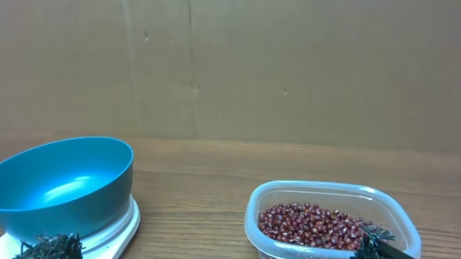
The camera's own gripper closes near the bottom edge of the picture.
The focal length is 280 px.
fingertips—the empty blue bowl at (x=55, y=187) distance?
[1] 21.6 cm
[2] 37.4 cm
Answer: 2
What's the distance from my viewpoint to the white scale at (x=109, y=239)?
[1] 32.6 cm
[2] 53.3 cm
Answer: 1
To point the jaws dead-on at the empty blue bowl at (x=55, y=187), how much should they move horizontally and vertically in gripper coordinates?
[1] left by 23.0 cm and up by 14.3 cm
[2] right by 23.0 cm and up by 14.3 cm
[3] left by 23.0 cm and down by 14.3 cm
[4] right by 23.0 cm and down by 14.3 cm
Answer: 3
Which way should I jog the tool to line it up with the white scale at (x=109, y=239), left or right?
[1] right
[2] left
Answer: 2
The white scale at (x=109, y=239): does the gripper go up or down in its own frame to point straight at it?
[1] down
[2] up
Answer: 1
